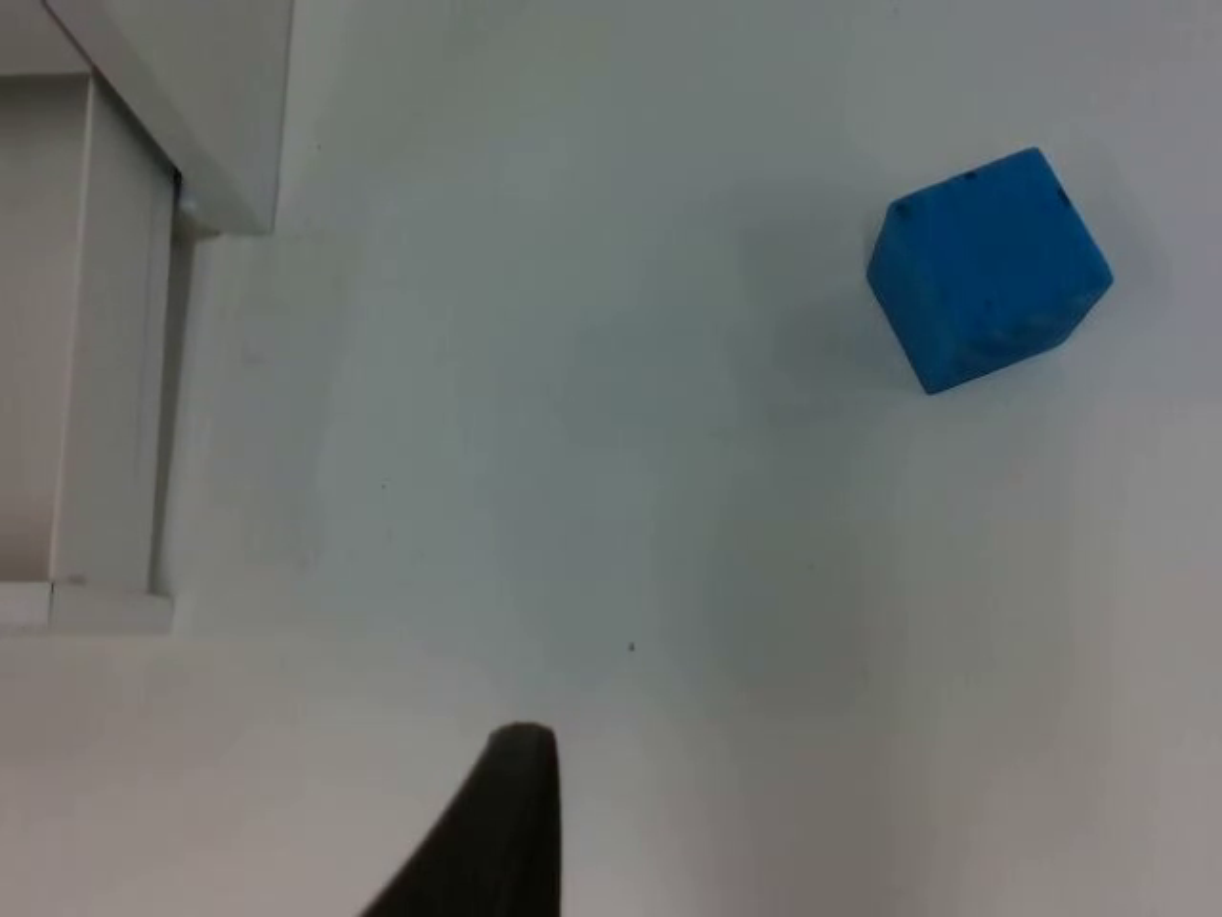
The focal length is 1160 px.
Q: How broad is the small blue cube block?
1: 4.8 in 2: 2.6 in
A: 2
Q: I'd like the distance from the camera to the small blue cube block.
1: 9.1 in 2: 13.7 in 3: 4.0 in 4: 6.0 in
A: 2
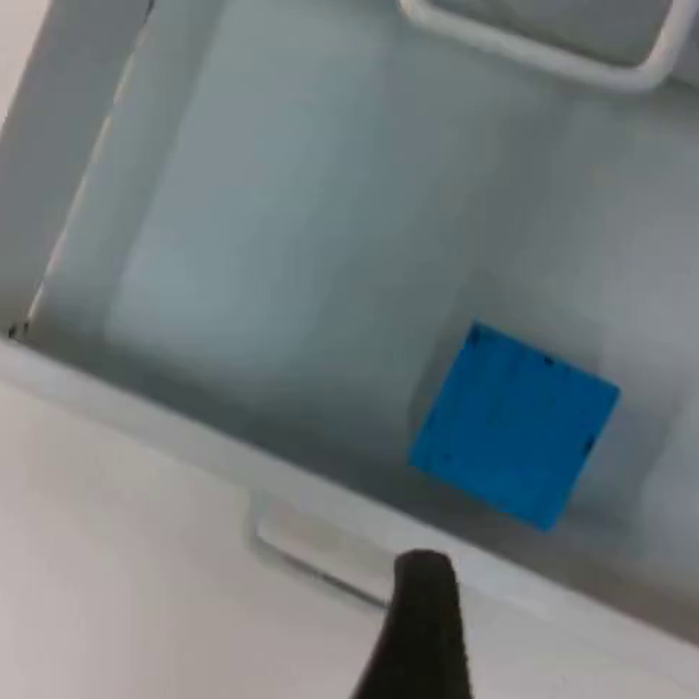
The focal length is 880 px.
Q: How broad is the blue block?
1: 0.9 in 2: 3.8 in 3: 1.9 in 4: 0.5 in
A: 3
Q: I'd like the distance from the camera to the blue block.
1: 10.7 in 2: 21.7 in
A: 1
